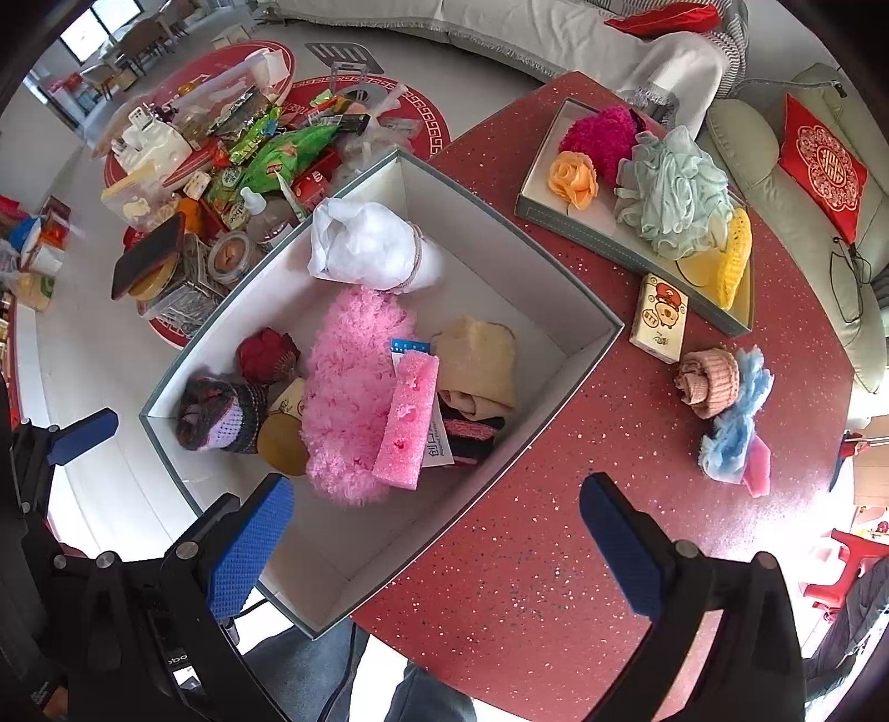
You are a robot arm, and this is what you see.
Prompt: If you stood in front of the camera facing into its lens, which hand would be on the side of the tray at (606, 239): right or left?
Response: Left.

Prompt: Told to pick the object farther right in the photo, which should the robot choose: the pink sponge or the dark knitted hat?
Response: The pink sponge.

